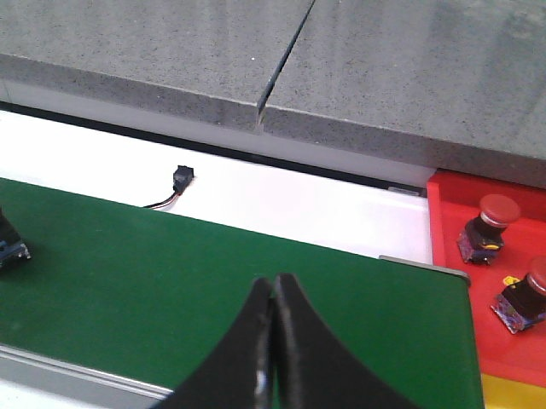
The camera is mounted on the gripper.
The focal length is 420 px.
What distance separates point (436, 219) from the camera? 464 millimetres
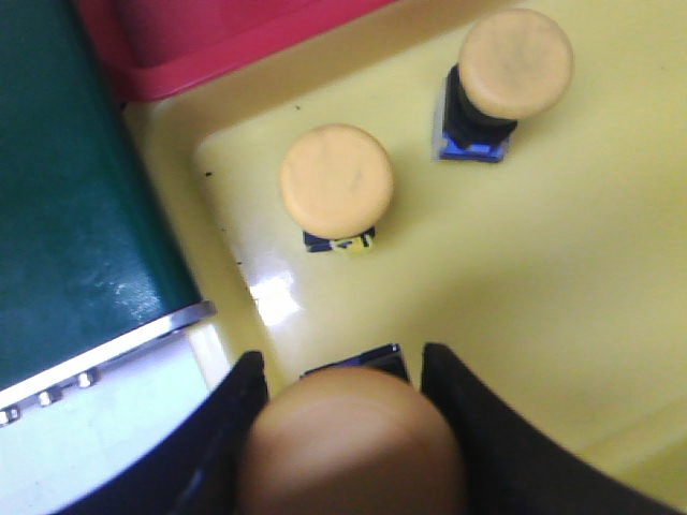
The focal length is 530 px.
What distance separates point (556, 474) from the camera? 67 millimetres
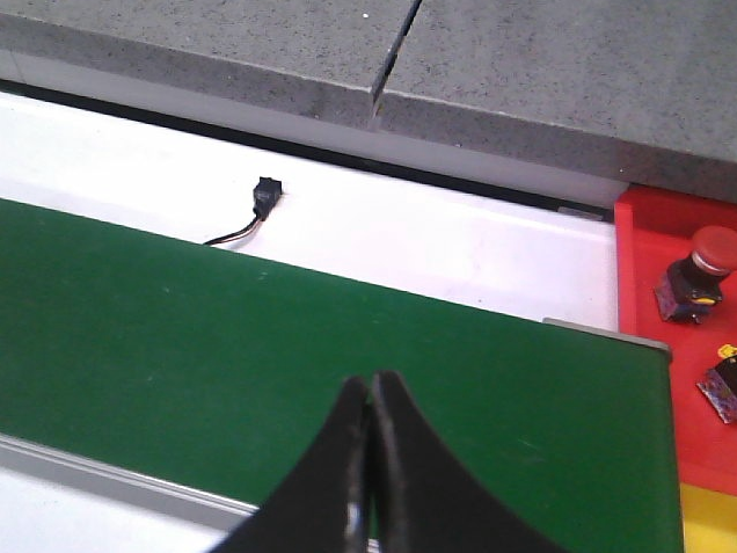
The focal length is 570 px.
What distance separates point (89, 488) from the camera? 341 millimetres
